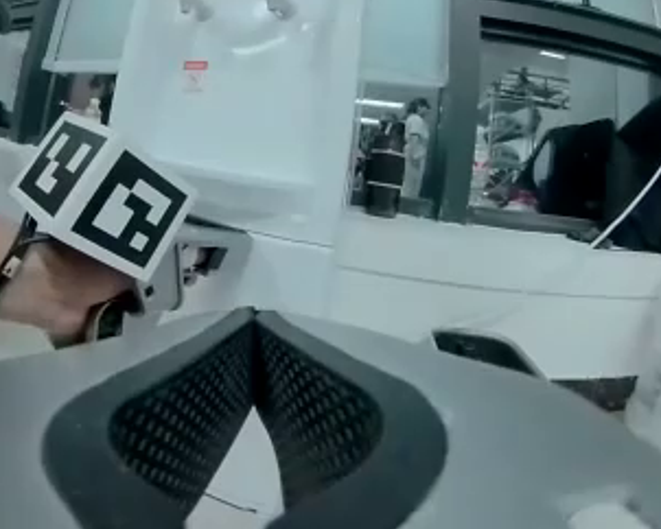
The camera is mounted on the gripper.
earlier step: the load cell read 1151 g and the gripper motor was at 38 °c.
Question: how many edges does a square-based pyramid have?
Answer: a square-based pyramid has 8 edges.

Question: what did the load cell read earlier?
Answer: the load cell read 1151 g.

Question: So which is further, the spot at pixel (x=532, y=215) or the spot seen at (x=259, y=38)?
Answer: the spot at pixel (x=532, y=215)

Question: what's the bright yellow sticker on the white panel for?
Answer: the sticker on the white panel is actually red and white, not yellow, and its text is too blurry to read.

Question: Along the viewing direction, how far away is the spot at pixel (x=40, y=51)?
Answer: 85.4 centimeters

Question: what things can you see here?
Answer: there's a dark gripper with textured fingers, a marker cube, part of someone's hand or arm, a white panel with a small sticker, windows, a person in the background and a white cable.

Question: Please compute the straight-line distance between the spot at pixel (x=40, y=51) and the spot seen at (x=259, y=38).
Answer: 138.3 centimeters

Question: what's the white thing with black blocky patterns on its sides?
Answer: a cube with fiducial markers

